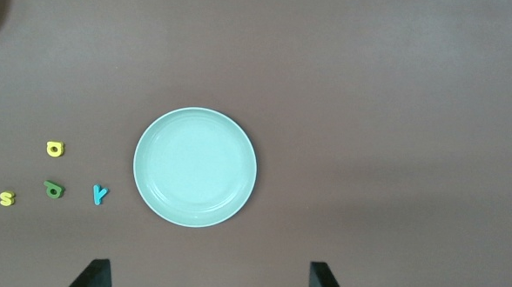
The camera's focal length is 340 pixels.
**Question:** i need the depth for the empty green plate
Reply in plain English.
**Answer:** The empty green plate is at a depth of 56.5cm.

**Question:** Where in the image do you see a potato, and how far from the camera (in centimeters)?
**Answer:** No potato in view, so I can't say.

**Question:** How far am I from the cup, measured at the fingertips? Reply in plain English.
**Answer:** I can't find the cup in this picture.

